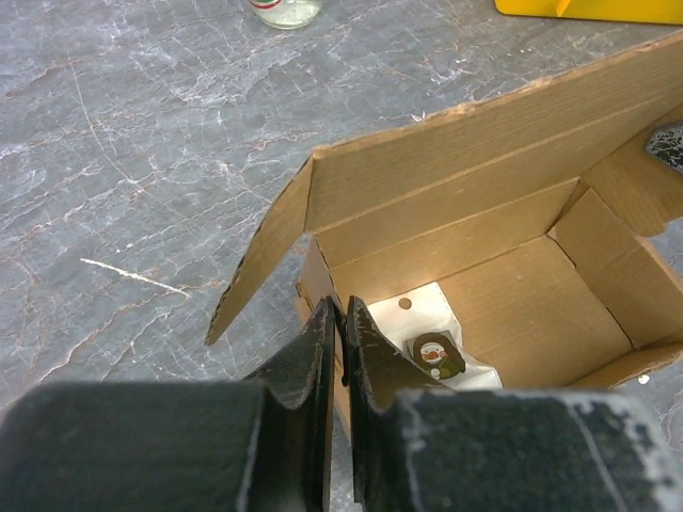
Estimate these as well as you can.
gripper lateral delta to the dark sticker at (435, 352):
right: 2 in
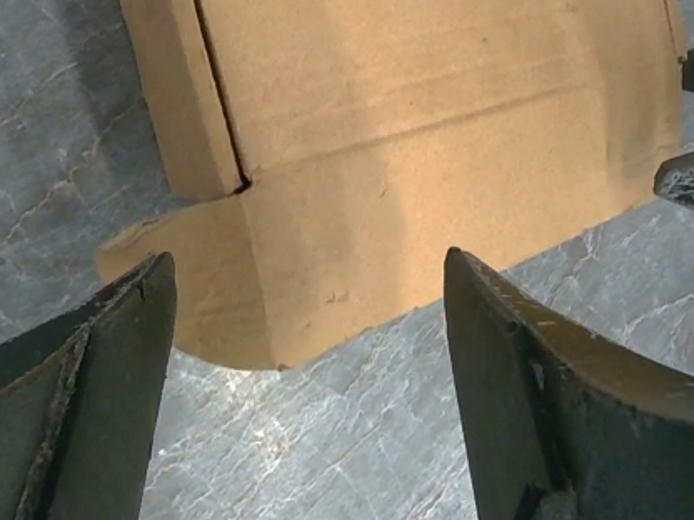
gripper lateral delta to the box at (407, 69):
right: 1 in
